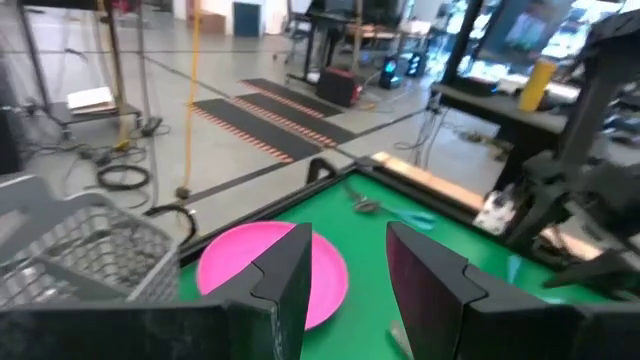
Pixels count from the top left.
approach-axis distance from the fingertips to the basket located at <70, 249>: 14.6 cm.
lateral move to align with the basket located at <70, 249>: Left: 23.0 cm.
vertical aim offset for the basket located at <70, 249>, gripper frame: Down: 9.4 cm.
